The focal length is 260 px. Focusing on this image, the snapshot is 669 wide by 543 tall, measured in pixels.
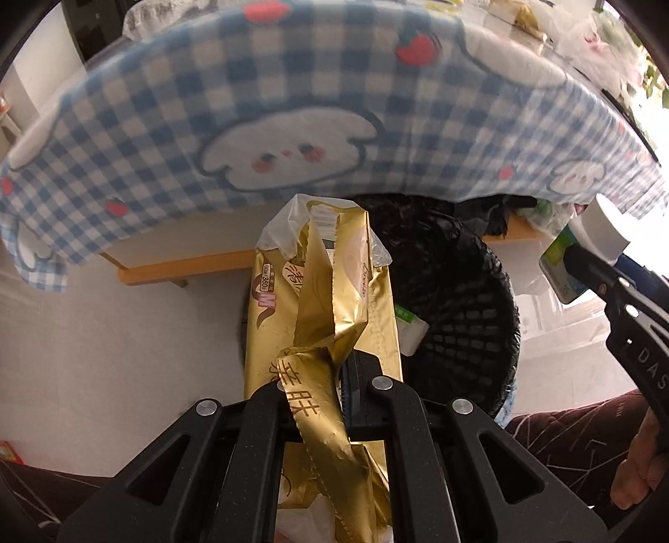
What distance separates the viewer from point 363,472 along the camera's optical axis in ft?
0.230

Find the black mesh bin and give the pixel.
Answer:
(473, 309)

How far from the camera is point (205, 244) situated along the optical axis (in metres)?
0.308

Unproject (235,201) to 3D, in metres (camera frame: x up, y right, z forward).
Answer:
(0.061, -0.082, 0.201)

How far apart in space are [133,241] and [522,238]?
0.626 meters

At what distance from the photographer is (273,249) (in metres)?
0.132

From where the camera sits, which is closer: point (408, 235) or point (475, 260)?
point (475, 260)

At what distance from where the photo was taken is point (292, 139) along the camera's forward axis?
0.491 feet

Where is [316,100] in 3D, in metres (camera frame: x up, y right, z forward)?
(0.100, -0.009, 0.124)

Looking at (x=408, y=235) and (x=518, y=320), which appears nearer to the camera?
(x=518, y=320)

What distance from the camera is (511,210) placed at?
383 mm

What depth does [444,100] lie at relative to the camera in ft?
0.407

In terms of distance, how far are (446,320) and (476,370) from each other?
9.6cm

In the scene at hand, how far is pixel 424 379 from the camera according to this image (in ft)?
1.087

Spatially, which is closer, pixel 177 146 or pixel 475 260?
pixel 177 146

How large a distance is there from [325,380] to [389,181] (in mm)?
176

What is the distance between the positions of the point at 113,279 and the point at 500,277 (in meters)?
0.805

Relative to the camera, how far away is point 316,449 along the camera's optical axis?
0.220 ft
